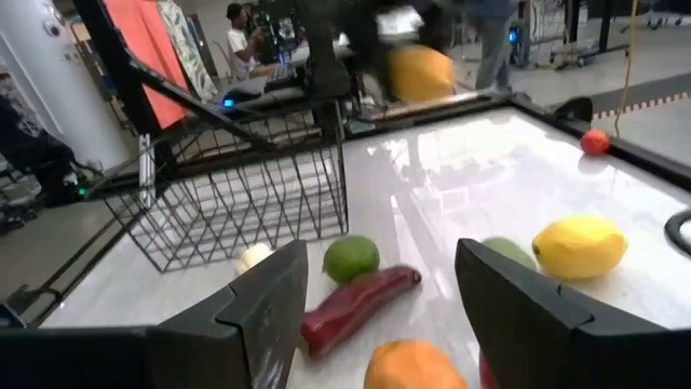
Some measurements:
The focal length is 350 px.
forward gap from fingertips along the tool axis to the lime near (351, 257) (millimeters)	189
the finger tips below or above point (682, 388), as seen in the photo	above
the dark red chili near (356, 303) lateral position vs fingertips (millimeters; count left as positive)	+5
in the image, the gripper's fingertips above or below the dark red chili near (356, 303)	above
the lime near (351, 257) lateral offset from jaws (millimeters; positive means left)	+9
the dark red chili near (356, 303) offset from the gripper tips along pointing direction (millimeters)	135
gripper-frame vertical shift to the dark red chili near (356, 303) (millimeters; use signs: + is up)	-122
